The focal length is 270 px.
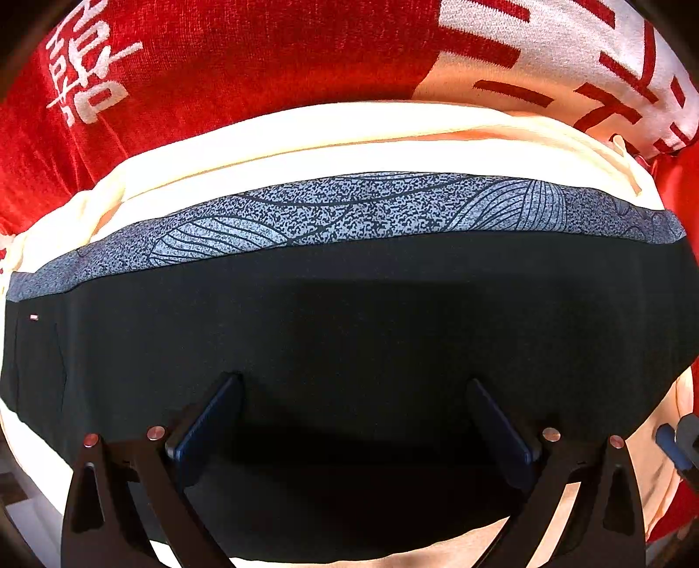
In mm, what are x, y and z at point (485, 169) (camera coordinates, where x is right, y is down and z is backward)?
(85, -80, -139)

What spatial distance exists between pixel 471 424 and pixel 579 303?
0.088 m

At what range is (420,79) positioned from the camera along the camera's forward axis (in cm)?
13.0

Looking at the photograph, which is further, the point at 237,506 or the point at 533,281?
the point at 533,281

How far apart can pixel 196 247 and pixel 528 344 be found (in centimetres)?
16.8

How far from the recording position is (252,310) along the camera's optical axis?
0.371 ft

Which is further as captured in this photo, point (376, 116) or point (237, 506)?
point (376, 116)

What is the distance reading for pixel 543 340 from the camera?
4.03 inches

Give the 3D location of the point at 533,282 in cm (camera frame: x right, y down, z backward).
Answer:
(9.0, -0.7, -10.9)

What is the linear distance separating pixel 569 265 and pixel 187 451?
0.619 ft

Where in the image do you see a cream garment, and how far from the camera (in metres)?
(306, 144), 0.148 metres

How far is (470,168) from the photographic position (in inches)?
5.52

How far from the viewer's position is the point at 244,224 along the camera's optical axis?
0.383 ft

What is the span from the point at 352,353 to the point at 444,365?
38mm

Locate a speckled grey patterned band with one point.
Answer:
(350,210)

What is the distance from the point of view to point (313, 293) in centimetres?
11.4

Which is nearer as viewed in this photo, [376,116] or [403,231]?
[403,231]

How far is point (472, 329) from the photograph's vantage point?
0.349 ft

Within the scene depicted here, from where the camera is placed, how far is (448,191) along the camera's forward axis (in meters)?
0.111
